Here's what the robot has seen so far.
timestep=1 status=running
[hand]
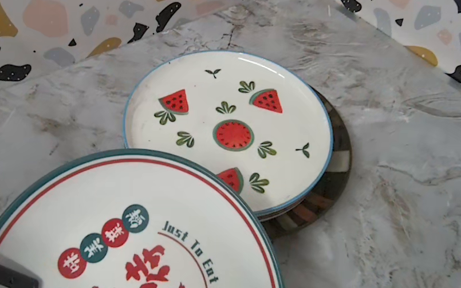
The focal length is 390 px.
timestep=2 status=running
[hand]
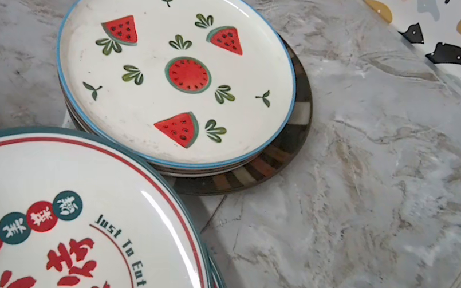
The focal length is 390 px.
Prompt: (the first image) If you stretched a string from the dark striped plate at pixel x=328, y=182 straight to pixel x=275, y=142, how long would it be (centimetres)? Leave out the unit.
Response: 6.2

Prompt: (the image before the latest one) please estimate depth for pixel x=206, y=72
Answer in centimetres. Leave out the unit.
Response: 44.0

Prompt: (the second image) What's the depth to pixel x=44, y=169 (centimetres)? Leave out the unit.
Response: 23.3

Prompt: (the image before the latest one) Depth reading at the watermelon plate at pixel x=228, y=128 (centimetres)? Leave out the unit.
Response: 39.3

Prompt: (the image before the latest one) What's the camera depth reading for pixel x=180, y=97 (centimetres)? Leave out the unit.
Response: 41.1

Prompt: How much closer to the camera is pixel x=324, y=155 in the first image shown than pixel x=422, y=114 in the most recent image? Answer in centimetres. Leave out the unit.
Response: 6.2

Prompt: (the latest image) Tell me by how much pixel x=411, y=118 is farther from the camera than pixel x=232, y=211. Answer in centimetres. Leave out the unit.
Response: 11.2

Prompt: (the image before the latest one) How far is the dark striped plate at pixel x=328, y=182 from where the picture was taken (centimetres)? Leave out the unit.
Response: 36.7

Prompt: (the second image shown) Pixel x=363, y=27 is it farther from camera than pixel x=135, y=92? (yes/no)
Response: yes

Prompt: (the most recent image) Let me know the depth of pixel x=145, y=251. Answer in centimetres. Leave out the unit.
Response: 23.9

